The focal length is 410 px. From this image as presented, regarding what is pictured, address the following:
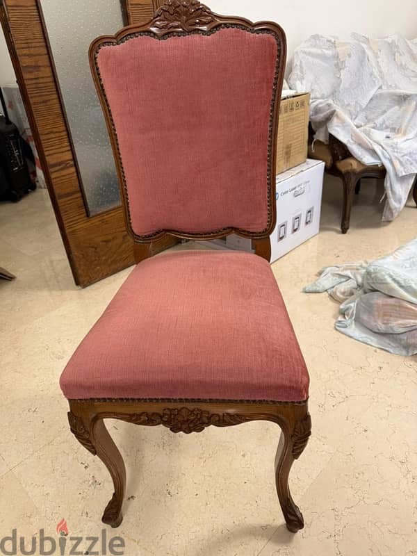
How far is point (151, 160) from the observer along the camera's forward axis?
1.06m

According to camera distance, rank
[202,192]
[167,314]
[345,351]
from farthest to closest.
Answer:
[345,351]
[202,192]
[167,314]

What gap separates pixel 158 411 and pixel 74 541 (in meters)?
0.45

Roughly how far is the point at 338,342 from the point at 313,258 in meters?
0.67

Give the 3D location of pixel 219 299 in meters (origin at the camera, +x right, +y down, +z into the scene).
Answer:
(0.03, 0.05, 0.92)

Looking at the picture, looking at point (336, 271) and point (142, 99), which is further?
point (336, 271)

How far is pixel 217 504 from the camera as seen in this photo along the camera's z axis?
3.44 feet

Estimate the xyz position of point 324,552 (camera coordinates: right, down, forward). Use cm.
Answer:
(26, 62, 94)

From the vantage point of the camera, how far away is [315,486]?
1075 mm

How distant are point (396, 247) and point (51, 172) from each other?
1725mm

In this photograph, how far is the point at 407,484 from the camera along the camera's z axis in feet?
3.49

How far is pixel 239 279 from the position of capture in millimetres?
1004

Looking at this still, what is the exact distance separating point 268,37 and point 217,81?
0.48ft

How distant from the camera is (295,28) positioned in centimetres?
258

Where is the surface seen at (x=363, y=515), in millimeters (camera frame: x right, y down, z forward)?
(377, 576, 1007)

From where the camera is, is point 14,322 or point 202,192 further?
point 14,322

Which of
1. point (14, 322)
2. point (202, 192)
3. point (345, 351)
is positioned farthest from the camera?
point (14, 322)

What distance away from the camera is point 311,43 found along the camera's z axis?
2.56 metres

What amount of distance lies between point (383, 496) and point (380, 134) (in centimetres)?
201

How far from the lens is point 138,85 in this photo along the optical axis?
990 millimetres

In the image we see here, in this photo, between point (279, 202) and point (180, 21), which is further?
point (279, 202)

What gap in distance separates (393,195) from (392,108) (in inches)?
27.3

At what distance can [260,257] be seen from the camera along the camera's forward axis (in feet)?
3.73
